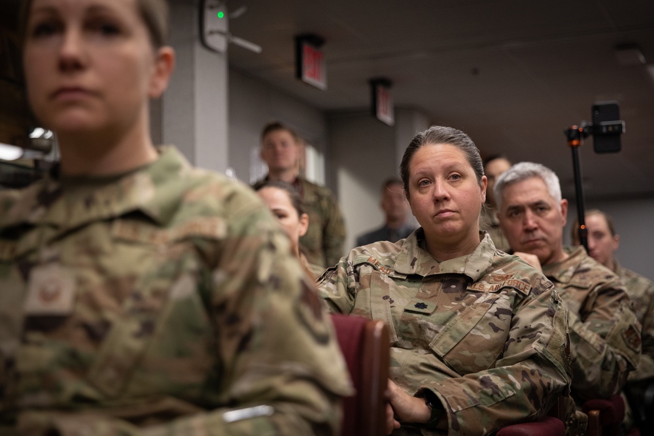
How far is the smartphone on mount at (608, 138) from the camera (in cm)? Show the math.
Opposite edges: (606, 102), (609, 153)
Real size ≈ 25.2 cm
Apparent size = √((609 − 606)² + (153 − 102)²) = 51 px
Focal length ≈ 700 px
Distance = focal length × real size ÷ apparent size = 700 × 25.2 ÷ 51 = 345.9 cm
